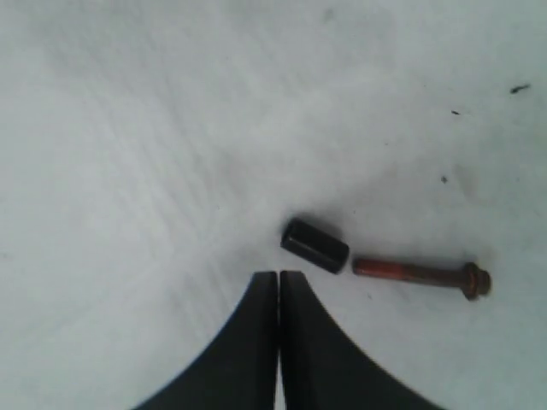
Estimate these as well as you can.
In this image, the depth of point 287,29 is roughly 22.8 cm.
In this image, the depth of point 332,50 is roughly 23.2 cm.
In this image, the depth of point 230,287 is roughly 24.2 cm.
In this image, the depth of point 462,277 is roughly 24.0 cm.
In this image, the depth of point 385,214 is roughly 24.5 cm.
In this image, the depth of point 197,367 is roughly 7.2 cm.
